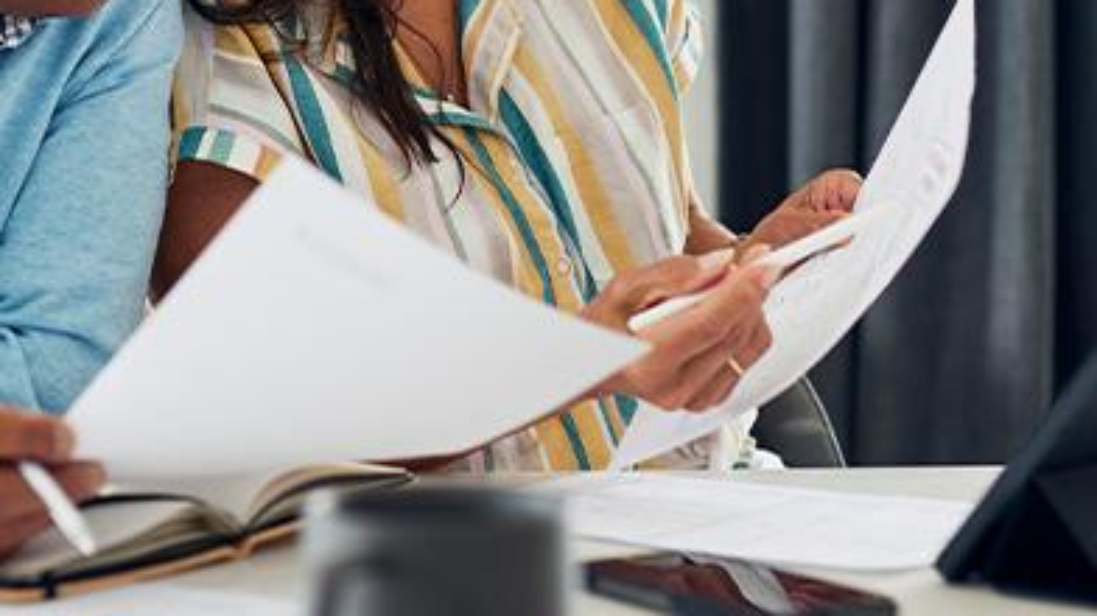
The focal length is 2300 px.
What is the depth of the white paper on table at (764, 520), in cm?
131.6
